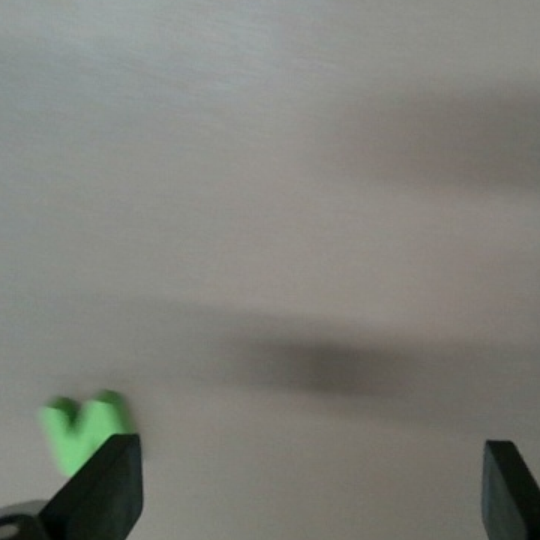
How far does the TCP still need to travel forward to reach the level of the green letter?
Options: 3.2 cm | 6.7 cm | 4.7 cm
6.7 cm
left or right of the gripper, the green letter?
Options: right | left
left
